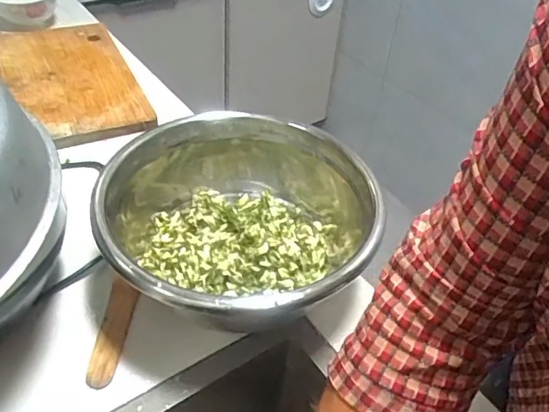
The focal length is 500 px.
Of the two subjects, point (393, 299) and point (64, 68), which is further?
point (64, 68)

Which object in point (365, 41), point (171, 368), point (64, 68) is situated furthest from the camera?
point (365, 41)

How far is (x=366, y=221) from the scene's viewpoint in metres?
0.55

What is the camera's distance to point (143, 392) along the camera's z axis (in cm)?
43.5

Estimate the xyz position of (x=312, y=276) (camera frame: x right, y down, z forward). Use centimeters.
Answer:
(4.0, 7.4, 51.9)

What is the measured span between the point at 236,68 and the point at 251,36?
115 mm

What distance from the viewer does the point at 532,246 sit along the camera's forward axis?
0.857ft

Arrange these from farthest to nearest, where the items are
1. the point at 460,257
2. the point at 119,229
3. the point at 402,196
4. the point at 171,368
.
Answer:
the point at 402,196 > the point at 119,229 > the point at 171,368 > the point at 460,257

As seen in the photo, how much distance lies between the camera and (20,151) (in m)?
0.35

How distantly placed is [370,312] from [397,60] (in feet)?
4.71

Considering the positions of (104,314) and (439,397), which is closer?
(439,397)

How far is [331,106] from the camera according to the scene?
1709 millimetres

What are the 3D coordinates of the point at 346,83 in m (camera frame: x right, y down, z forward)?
(0.241, -0.407, 1.654)

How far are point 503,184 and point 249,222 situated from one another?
34.1 centimetres

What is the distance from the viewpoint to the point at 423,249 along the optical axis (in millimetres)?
319

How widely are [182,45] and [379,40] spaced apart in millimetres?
601

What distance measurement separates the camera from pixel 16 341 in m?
0.46

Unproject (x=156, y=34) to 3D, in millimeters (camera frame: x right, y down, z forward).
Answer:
(-325, -473, 1366)

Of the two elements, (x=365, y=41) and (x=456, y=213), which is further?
(x=365, y=41)

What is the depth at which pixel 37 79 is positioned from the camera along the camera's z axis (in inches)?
30.27

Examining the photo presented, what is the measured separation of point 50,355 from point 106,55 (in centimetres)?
57.3

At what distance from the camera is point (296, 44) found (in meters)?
1.57

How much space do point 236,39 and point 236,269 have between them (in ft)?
3.62
